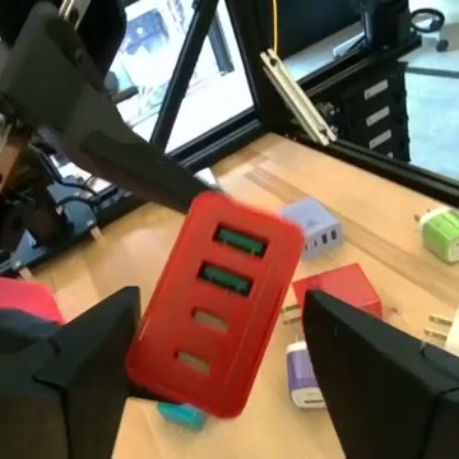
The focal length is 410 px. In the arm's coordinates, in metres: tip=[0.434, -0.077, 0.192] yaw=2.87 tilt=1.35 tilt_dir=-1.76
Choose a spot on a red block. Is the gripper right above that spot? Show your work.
Red block: pixel (216, 300)
Where the gripper would land: (220, 305)
Offset right in the picture ≈ 0.002 m
Offset up in the picture ≈ -0.014 m
Picture right, in the arm's axes = (cos(yaw), sin(yaw)) = (cos(2.87), sin(2.87)) = (-0.963, 0.268)
Picture up, in the arm's axes = (-sin(yaw), cos(yaw)) = (-0.268, -0.963)
Move = offset right × picture right + offset up × picture up = 0.002 × (-0.963, 0.268) + (-0.014) × (-0.268, -0.963) = (0.002, 0.014) m
Target = tip + move = (0.434, -0.077) + (0.002, 0.014) = (0.436, -0.063) m
Distance to move = √(0.002² + 0.014²) = 0.014 m
Lined up (within 0.02 m)? 0.014 < 0.02, so yes
